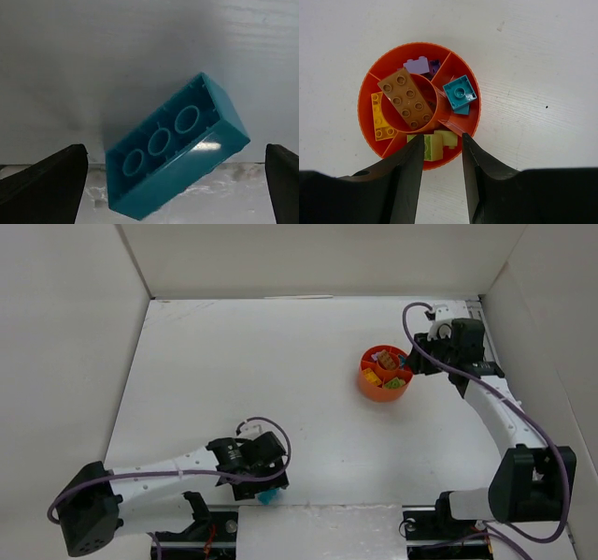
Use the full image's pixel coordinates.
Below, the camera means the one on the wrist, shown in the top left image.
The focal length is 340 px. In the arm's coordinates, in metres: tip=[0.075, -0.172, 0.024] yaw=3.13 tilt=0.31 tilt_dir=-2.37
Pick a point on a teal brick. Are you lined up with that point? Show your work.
Teal brick: at (171, 149)
Going straight down, the gripper lands at: (173, 151)
Error right in the image: about -0.003 m
Error up in the image: about 0.017 m
Image right, in the arm's axes = (cos(yaw), sin(yaw)) = (cos(3.13), sin(3.13)) = (-1.000, 0.012)
Image up, in the arm's axes = (-sin(yaw), cos(yaw)) = (-0.012, -1.000)
Move = error right * image right + error up * image up = -0.003 * (-1.000, 0.012) + 0.017 * (-0.012, -1.000) = (0.003, -0.017) m
Goal = tip + move = (0.075, -0.172) + (0.003, -0.017) = (0.078, -0.189) m
Length of the move = sqrt(0.003^2 + (-0.017)^2) = 0.017 m
Lined up (within 0.02 m)? 0.017 < 0.02, so yes
